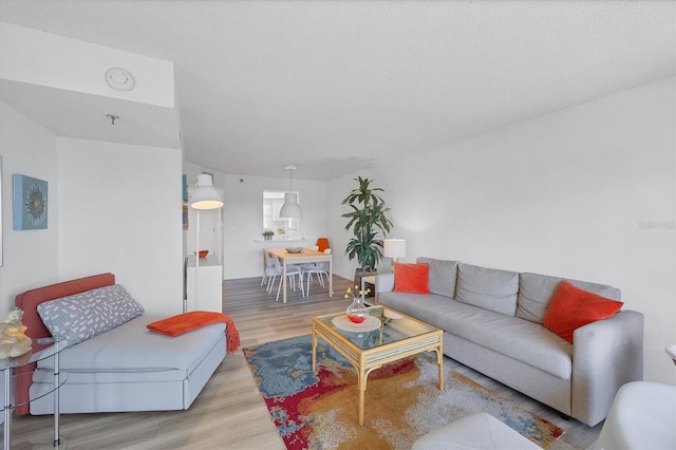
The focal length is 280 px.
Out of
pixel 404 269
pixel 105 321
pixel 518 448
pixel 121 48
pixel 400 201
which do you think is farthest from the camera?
pixel 400 201

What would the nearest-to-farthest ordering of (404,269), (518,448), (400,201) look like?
(518,448) → (404,269) → (400,201)

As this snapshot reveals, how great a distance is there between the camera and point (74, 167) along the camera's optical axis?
2725mm

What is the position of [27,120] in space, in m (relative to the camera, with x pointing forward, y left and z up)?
(2.22, 2.45, 0.82)

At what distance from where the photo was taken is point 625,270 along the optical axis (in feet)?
7.52

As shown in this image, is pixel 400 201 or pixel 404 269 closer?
pixel 404 269

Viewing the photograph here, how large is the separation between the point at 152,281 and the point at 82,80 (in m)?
2.03

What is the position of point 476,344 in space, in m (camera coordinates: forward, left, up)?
(2.38, -1.18, -1.02)

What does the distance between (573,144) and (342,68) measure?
2.27 metres

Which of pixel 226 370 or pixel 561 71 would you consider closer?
pixel 561 71

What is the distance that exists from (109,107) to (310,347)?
104 inches

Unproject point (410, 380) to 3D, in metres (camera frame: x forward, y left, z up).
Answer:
(2.29, -0.59, -1.27)

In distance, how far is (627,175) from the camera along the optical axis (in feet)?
7.50

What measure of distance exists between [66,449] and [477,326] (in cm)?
285

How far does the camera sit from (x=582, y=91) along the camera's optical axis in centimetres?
231

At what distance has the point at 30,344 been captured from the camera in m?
1.56

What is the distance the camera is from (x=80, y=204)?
9.04 ft

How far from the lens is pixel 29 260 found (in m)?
2.26

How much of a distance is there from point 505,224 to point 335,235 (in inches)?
164

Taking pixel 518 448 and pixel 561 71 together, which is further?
pixel 561 71

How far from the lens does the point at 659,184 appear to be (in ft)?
6.99

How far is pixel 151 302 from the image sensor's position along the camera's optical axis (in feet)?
10.0

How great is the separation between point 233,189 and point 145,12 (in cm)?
504
